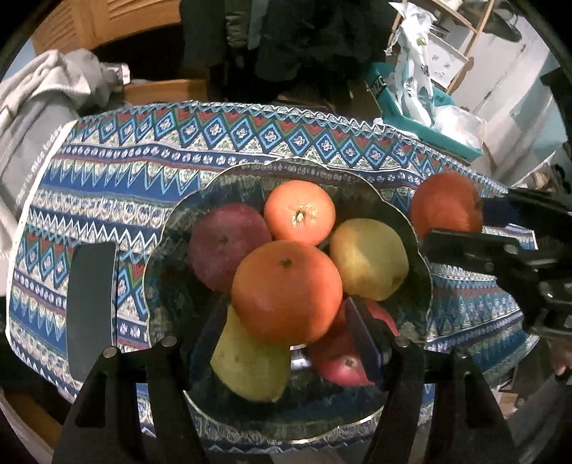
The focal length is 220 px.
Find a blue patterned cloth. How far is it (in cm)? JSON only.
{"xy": [122, 170], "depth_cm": 20.6}
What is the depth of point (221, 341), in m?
0.131
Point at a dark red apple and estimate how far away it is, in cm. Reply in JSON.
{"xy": [231, 231], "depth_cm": 15.8}
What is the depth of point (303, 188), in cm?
18.4
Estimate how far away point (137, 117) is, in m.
0.222
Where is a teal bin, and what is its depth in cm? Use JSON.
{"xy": [376, 76], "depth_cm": 39.1}
